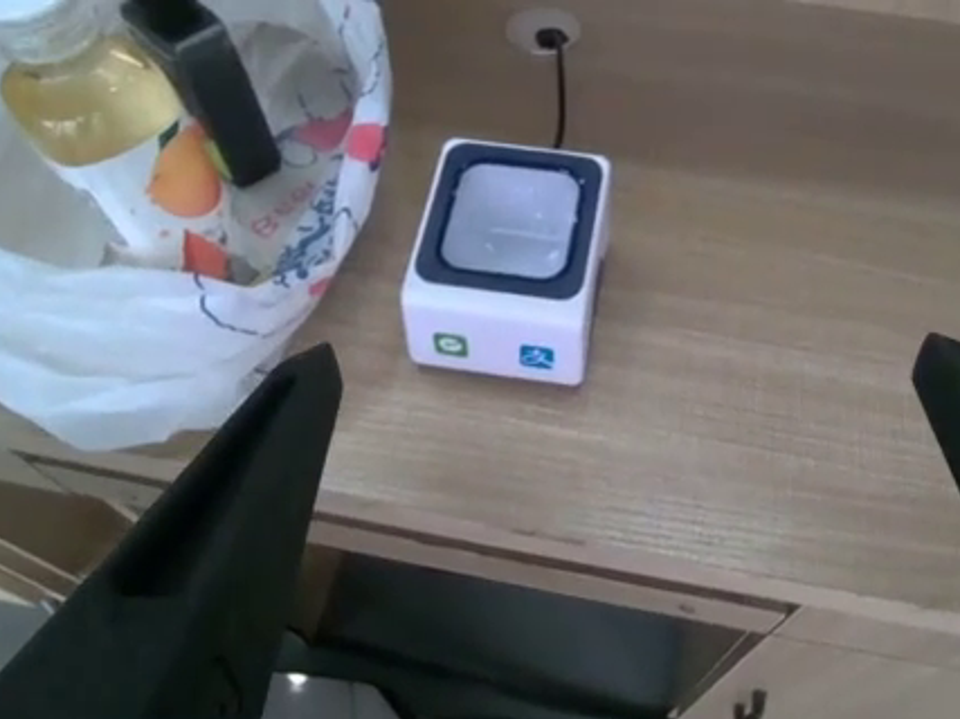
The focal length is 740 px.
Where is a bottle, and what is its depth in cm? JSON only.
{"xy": [86, 90], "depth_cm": 29.6}
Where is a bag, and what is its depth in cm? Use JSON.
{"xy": [122, 351], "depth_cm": 34.8}
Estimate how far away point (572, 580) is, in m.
0.450
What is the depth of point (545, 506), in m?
0.370
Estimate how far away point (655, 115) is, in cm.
52.6
